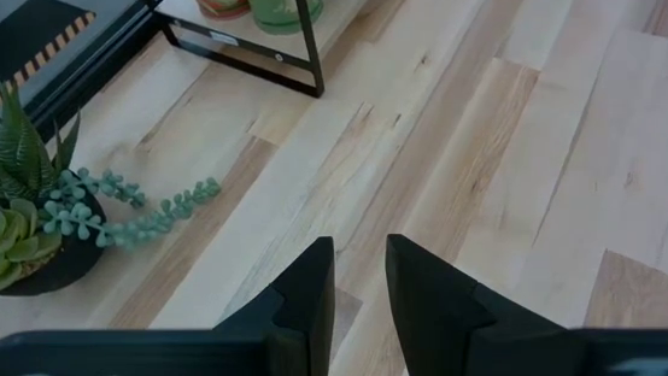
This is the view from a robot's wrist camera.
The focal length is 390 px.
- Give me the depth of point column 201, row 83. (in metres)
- 0.404 metres.
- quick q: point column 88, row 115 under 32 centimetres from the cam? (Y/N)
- N
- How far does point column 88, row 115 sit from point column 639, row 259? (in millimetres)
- approx 505 millimetres
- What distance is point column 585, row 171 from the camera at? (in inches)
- 12.2 inches or so.
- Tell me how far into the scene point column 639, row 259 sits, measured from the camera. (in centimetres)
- Estimated at 27.4 centimetres.
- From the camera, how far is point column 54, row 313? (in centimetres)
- The depth is 30.3 centimetres.
